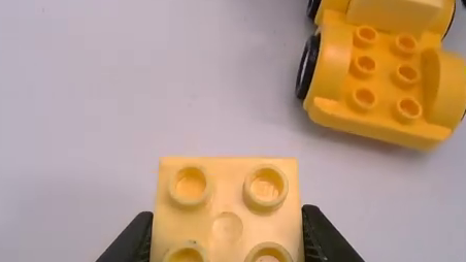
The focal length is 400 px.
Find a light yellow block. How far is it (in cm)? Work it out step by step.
Location: (227, 252)
Edge pixels: (152, 243), (302, 243)
Apparent size = 302 - 152 = 150 px
Physical size ~ 3.1 cm
Depth = focal length * physical size / apparent size = 400 * 3.1 / 150 = 8.3 cm
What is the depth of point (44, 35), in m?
0.179
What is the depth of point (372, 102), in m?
0.146
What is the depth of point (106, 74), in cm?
17.0
